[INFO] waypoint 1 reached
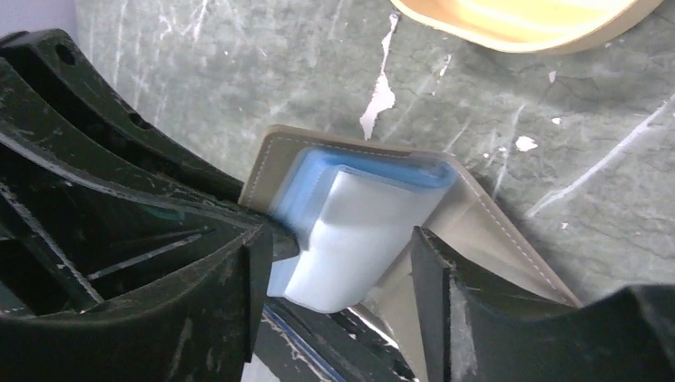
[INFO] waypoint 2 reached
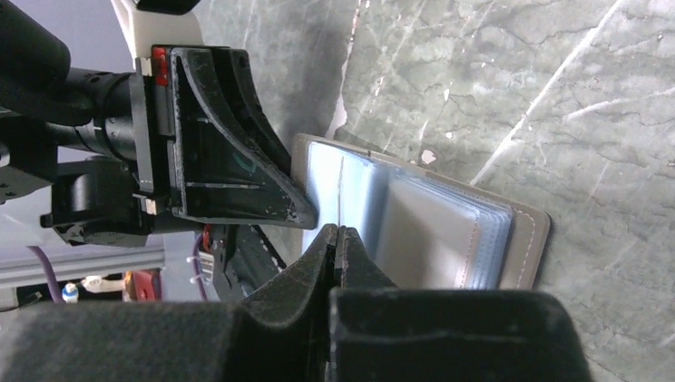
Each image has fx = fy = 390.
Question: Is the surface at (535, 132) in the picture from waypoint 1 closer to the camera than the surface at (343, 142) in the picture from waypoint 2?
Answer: yes

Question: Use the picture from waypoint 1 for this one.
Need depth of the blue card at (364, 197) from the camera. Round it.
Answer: 16 centimetres

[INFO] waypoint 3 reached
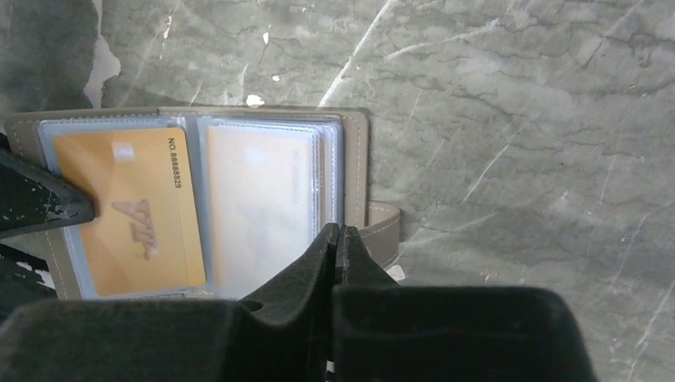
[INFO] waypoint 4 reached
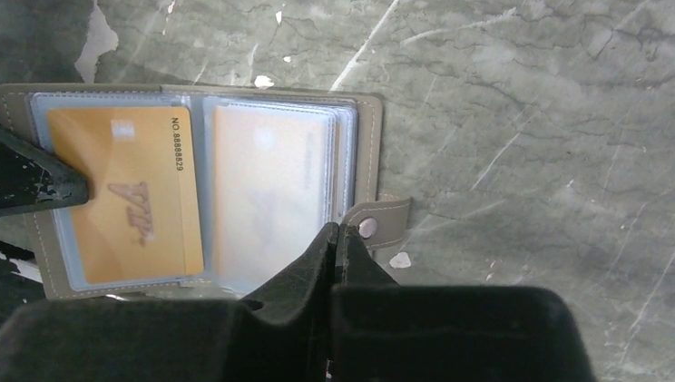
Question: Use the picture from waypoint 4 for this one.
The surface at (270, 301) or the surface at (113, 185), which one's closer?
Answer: the surface at (270, 301)

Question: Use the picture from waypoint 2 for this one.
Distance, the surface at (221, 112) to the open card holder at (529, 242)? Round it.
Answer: 17 centimetres

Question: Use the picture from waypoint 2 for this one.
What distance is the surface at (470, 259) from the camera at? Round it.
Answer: 15 centimetres

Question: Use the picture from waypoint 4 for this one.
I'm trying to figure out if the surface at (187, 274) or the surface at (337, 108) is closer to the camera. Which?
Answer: the surface at (337, 108)

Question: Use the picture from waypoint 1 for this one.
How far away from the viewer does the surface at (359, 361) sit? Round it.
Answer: 27 centimetres

